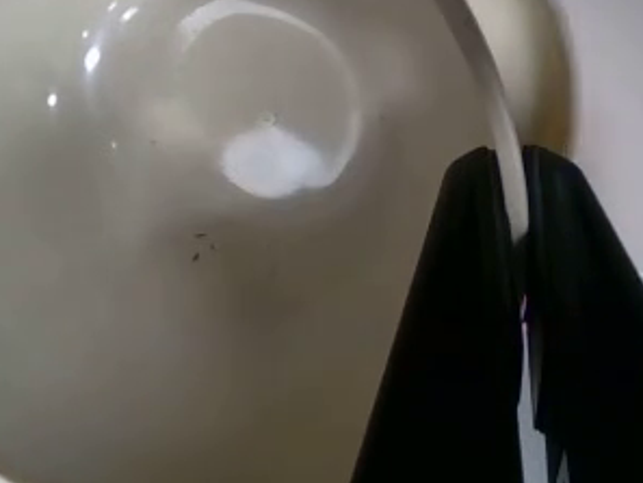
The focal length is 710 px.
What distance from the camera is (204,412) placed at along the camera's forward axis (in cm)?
17.9

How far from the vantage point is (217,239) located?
0.197m

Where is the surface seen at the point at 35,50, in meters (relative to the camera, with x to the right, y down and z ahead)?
(-0.068, -0.047, 0.184)

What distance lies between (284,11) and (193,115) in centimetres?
3.8

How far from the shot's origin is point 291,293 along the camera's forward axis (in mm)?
189

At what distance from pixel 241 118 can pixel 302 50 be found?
0.025m

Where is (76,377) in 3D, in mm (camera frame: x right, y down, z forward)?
(-56, 32, 184)

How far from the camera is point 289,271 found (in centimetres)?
19.1

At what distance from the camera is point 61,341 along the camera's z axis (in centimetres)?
18.8

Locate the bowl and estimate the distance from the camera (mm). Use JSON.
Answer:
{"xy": [139, 170], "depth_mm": 198}

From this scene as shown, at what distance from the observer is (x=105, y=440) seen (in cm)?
17.6

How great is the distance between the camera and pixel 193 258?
197mm

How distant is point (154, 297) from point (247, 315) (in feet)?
0.080

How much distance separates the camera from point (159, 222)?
0.198m
